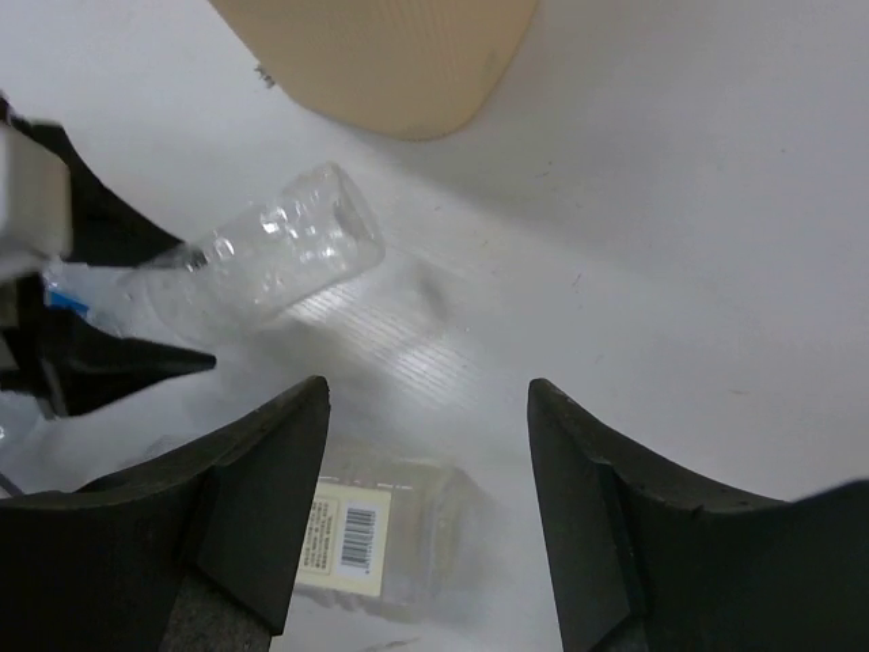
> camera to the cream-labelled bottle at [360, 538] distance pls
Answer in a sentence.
The depth is 27.0 cm.
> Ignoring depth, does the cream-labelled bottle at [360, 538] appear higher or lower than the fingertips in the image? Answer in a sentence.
The cream-labelled bottle at [360, 538] is lower in the image.
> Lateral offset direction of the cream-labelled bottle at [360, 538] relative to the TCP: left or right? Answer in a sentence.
That's left.
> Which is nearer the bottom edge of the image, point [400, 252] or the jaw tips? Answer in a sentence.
The jaw tips are closer to the bottom edge than point [400, 252].
